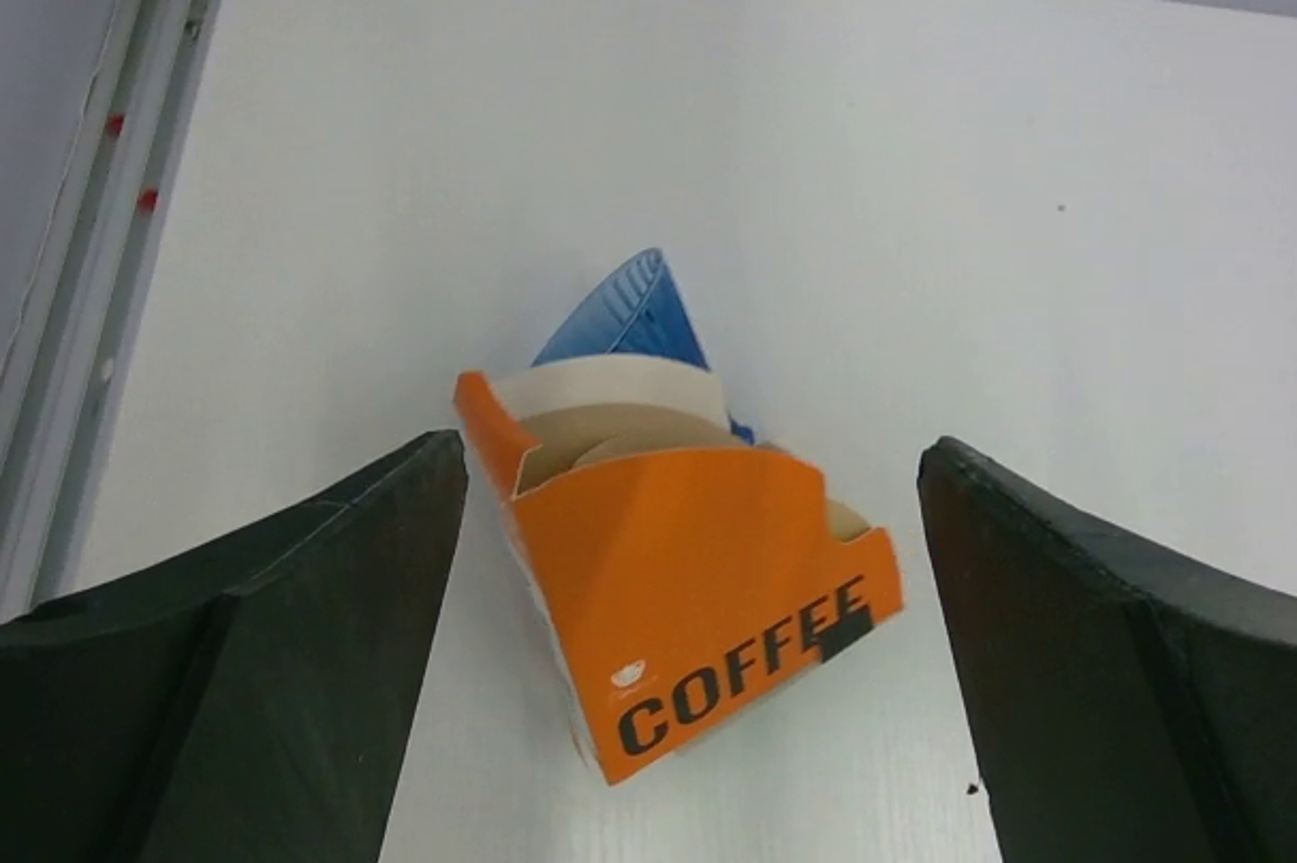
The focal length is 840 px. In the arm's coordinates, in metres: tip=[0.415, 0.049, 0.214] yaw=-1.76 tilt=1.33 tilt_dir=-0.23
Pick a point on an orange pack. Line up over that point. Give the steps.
Orange pack: at (697, 569)
Spot straight below the gripper: (634, 570)
Gap right in the image ≈ 0.021 m
Gap up in the image ≈ 0.003 m
Image right, in the arm's axes = (cos(yaw), sin(yaw)) = (cos(-1.76), sin(-1.76)) = (-0.188, -0.982)
Image up, in the arm's axes = (-sin(yaw), cos(yaw)) = (0.982, -0.188)
Move = gap right * image right + gap up * image up = 0.021 * (-0.188, -0.982) + 0.003 * (0.982, -0.188) = (-0.001, -0.021) m
New position = tip + move = (0.415, 0.049) + (-0.001, -0.021) = (0.414, 0.028) m
Length of the move = sqrt((-0.001)^2 + (-0.021)^2) = 0.021 m
Lined up before moving (within 0.02 m)? 0.021 >= 0.02, so no
